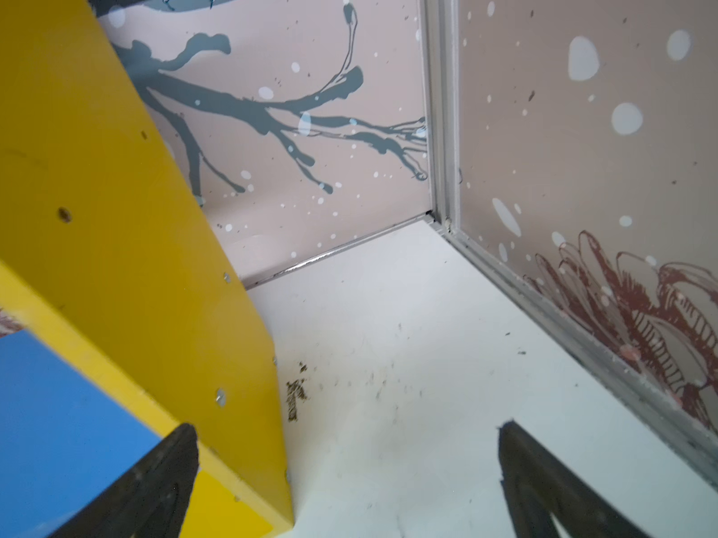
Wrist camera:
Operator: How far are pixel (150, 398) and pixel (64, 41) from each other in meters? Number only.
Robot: 0.185
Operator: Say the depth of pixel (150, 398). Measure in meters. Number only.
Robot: 0.130
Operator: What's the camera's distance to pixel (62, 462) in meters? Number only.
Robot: 0.179
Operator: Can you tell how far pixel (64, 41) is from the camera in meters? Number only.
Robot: 0.157
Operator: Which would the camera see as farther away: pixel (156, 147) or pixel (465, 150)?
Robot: pixel (465, 150)
